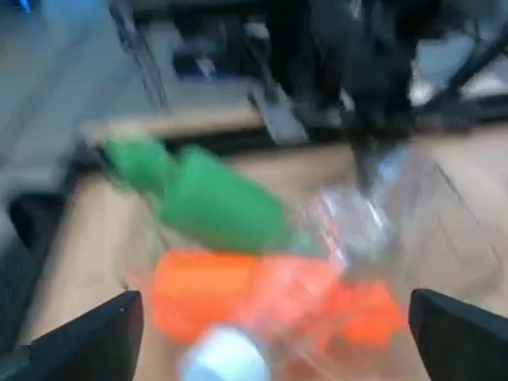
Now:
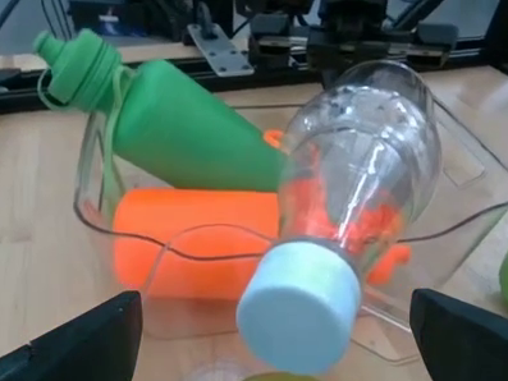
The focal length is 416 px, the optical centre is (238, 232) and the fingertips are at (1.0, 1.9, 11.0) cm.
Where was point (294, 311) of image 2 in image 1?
out of view
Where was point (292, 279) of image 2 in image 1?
[210, 363]
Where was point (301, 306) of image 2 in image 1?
out of view
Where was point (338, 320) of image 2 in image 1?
out of view
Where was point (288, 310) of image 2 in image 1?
out of view
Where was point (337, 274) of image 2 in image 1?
[246, 362]
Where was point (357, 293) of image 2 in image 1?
[265, 376]
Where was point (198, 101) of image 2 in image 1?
[228, 189]
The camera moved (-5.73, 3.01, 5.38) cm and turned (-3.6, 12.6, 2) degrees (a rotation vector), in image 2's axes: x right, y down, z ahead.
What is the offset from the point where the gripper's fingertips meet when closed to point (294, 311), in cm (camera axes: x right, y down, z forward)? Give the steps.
Same point in image 1: out of view, so can't triangulate
Estimated depth ≈ 10.5 cm
Right of the camera = (x − centre x) × depth ÷ focal length = (294 − 238) × 10.5 ÷ 416 = 1.4 cm
Down from the camera = (y − centre y) × depth ÷ focal length = (311 − 232) × 10.5 ÷ 416 = 2.0 cm
From the fingertips = (right, down, depth) − fingertips = (1.4, 2.0, 10.5) − (1.0, 1.9, 11.0) = (0.4, 0.1, -0.5) cm
Is that point where the fingertips would close? yes
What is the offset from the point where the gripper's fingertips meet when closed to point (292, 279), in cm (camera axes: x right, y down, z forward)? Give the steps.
Same point in image 1: (210, 363)
Lens distortion: small
Without the rotation = (210, 363) rotated by (3.6, -12.6, -2) degrees = (121, 342)
Parallax in x = 121 − 292 = -171 px
Pixels from centre = 121 − 238 = -117 px
Depth = (focal length × move right − pixels from centre × move ahead) ÷ parallax = (416 × (-5.73) − (-117) × 5.38) ÷ (-171) = (-2383.68 − (-629.46)) ÷ (-171) = -1754.22 ÷ (-171) = 10.3 cm
Right of the camera = (x − centre x) × depth ÷ focal length = (292 − 238) × 10.3 ÷ 416 = 1.3 cm
Down from the camera = (y − centre y) × depth ÷ focal length = (279 − 232) × 10.3 ÷ 416 = 1.2 cm
From the fingertips = (right, down, depth) − fingertips = (1.3, 1.2, 10.3) − (1.0, 1.9, 11.0) = (0.3, -0.7, -0.7) cm
Is that point where the fingertips would close? yes
